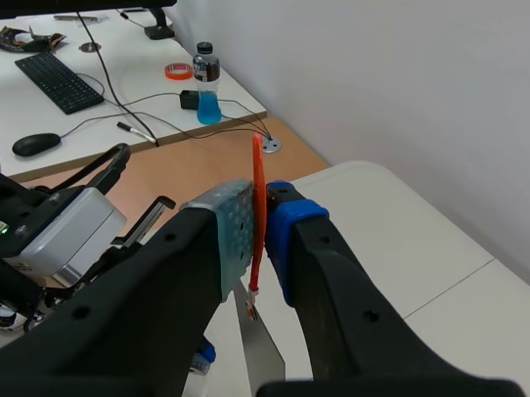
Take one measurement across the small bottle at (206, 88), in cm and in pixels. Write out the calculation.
Actual span ≈ 22.2 cm
Edge pixels: (205, 42), (208, 123)
Span in pixels = √((208 − 205)² + (123 − 42)²) = 81 px
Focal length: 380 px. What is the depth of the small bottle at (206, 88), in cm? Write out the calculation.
Depth = focal length × actual span / span in pixels = 380 × 22.2 / 81 = 104.1 cm
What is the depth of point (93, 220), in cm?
18.0
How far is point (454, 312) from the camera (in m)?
0.48
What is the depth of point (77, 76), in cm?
117.7
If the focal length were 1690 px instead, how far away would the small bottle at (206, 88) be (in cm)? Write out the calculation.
Depth = focal length × actual span / span in pixels = 1690 × 22.2 / 81 = 463.2 cm
